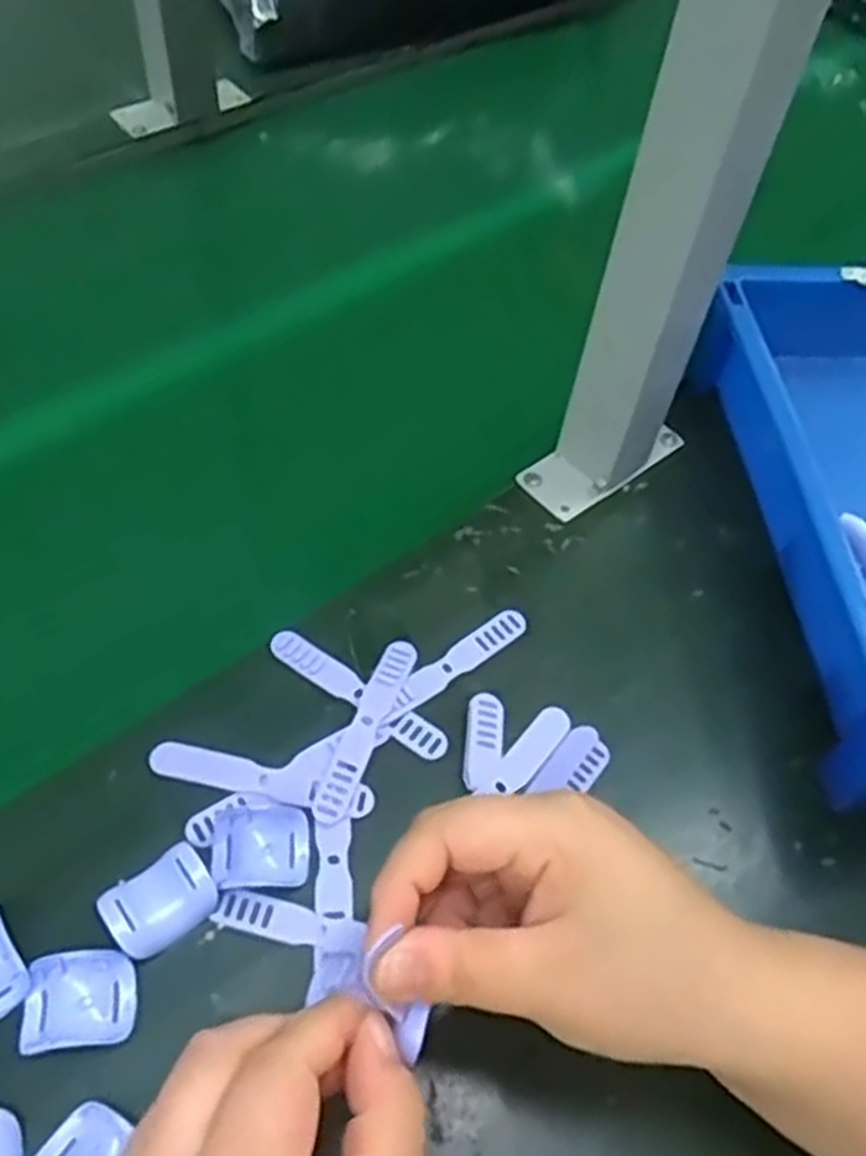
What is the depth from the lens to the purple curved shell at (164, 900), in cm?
34.9
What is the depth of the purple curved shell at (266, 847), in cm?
36.7
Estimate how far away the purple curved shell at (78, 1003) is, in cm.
32.9
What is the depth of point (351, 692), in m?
0.407
